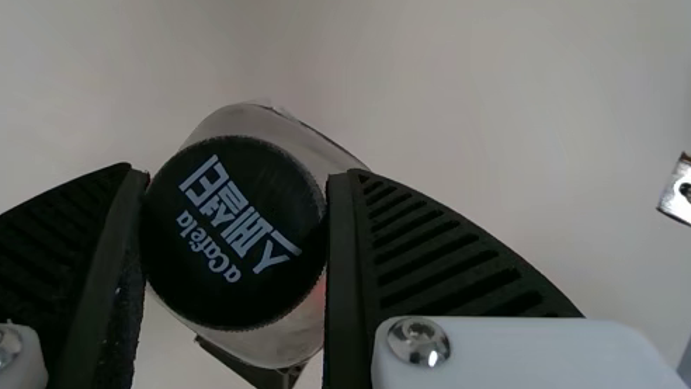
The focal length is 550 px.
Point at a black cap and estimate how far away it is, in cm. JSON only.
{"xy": [231, 231], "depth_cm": 11.1}
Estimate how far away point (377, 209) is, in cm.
10.7
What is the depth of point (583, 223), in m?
0.307
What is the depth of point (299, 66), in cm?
35.1
